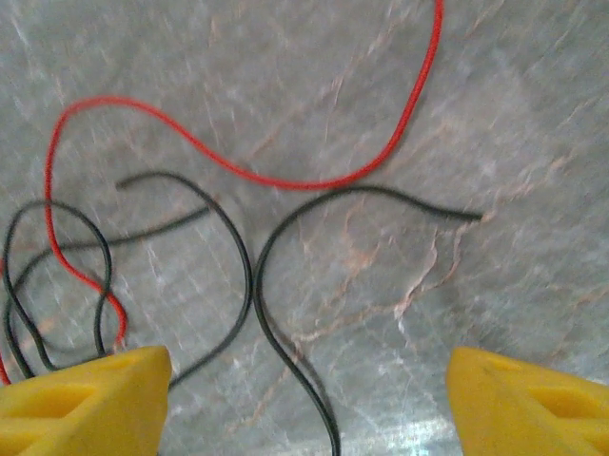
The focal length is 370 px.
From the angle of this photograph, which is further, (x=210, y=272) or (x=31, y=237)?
(x=31, y=237)

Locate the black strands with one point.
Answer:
(249, 275)

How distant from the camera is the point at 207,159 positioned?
0.188 metres

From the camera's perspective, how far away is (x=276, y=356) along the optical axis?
172 millimetres

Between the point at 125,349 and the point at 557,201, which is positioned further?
the point at 125,349

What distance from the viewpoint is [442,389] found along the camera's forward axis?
0.491ft

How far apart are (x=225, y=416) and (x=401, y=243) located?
0.389 feet

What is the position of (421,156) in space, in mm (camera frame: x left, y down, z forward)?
(-47, -29, 156)

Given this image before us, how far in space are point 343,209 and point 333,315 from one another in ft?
0.156

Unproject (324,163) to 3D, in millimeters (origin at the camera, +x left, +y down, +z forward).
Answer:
(-7, -28, 169)

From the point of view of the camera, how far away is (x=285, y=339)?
171 mm

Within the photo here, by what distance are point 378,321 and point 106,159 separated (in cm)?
17.1

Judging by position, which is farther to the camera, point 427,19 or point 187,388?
point 187,388

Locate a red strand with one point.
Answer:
(286, 181)

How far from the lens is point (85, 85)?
0.215 m

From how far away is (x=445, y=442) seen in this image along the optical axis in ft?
0.488

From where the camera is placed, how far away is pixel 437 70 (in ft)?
0.508

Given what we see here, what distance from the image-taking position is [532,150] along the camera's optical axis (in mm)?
143

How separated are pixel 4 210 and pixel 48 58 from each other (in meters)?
0.099
